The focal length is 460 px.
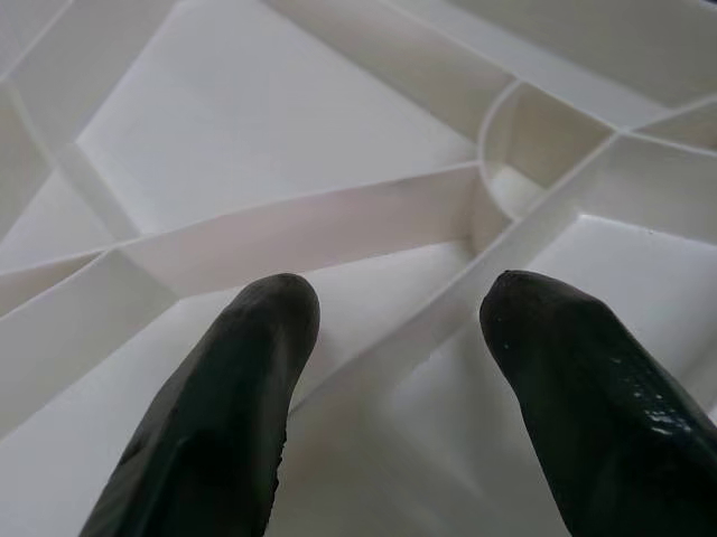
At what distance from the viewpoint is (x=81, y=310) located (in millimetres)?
129

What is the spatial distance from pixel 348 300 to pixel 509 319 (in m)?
0.048

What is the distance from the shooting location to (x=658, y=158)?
11.6 cm

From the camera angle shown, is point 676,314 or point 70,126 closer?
point 676,314

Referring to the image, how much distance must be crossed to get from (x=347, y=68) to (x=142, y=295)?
112mm

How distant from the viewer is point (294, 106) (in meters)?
0.171

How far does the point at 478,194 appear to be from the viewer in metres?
0.130

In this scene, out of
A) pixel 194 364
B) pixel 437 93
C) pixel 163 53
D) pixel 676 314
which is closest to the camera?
pixel 194 364

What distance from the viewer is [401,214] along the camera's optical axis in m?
0.131

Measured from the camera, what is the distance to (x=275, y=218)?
138mm

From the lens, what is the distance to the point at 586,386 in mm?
63

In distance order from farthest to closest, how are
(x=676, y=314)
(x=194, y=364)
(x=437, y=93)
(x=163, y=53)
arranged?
(x=163, y=53), (x=437, y=93), (x=676, y=314), (x=194, y=364)

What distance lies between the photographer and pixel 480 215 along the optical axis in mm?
130

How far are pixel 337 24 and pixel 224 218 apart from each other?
0.315 ft

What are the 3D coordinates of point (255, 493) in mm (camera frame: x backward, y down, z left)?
(-63, 31, 15)

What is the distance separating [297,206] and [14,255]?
0.332 ft

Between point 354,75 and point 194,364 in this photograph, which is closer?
point 194,364

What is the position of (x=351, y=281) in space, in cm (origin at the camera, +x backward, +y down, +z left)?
(-13.1, 0.4, 0.4)

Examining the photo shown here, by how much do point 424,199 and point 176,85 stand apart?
5.19 inches

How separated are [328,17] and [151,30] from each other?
9.3 centimetres

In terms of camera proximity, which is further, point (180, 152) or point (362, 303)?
point (180, 152)

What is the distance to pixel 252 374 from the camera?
0.214 feet

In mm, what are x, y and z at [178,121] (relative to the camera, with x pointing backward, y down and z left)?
(-183, -60, 76)
